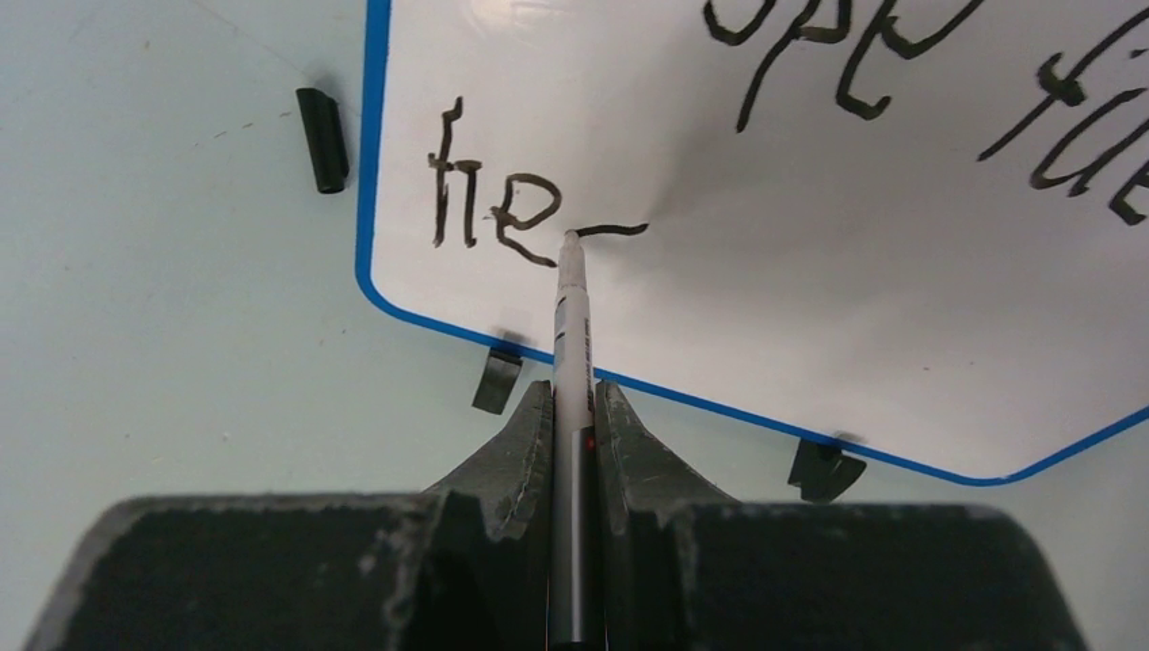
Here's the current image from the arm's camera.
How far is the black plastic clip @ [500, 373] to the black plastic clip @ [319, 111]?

13cm

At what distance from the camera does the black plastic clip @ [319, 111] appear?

24cm

